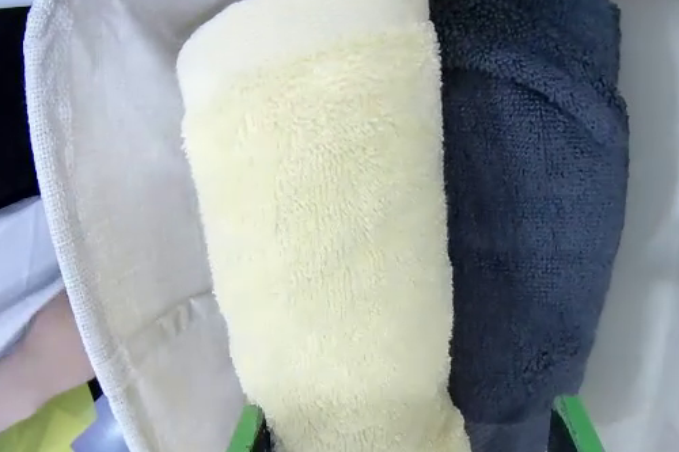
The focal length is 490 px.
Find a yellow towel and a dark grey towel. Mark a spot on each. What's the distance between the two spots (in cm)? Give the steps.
Yellow towel: pixel (311, 80), depth ≈ 9.7 cm
Dark grey towel: pixel (528, 26), depth ≈ 12.9 cm
Gap across the image ≈ 6.5 cm
Depth gap = 12.9 − 9.7 = 3.2 cm
Total distance = √(gap across the image² + depth gap²) = √(6.5² + 3.2²) = 7.2 cm
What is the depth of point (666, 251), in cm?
21.0
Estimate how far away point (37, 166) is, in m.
0.120
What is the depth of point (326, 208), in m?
0.108
